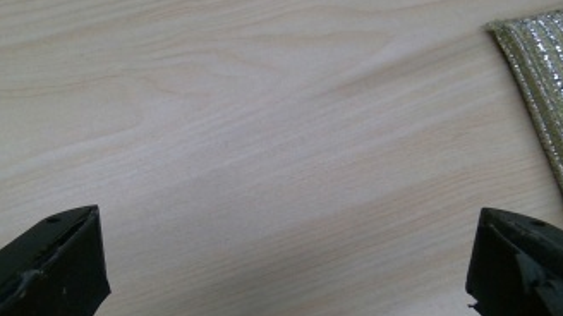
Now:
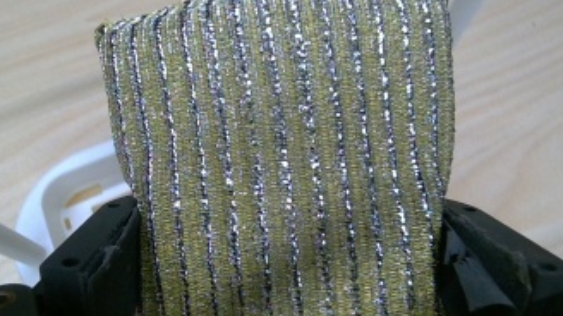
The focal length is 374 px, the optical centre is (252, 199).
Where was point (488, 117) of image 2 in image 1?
out of view
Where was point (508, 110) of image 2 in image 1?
out of view
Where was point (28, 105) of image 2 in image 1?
out of view
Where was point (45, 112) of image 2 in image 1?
out of view
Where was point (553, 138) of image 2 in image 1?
out of view
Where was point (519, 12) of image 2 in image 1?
out of view
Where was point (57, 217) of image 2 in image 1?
out of view
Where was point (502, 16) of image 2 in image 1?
out of view
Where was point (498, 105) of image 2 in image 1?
out of view
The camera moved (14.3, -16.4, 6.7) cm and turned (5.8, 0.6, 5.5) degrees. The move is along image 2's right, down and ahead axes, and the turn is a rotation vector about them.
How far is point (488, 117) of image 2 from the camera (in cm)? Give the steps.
Same point in image 1: out of view, so can't triangulate
Depth by eye ≈ 17.8 cm
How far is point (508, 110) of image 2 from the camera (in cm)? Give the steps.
Same point in image 1: out of view, so can't triangulate
Depth by eye ≈ 18.0 cm
